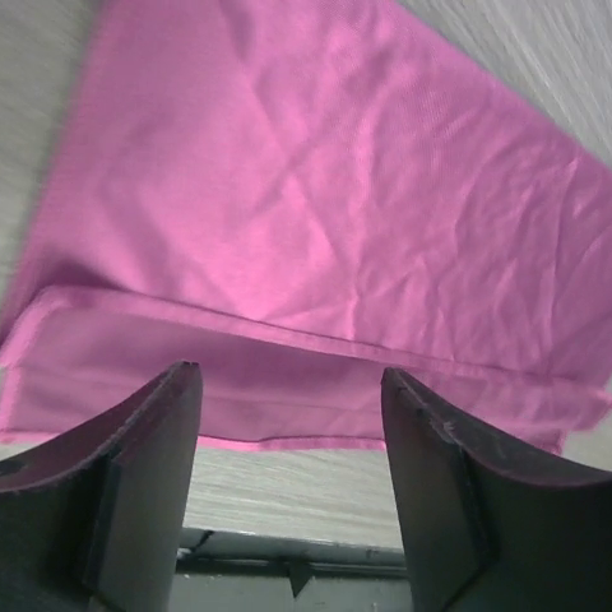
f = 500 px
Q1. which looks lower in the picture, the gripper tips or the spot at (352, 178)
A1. The gripper tips.

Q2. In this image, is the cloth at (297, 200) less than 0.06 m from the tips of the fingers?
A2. No.

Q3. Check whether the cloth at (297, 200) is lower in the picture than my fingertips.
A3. No.

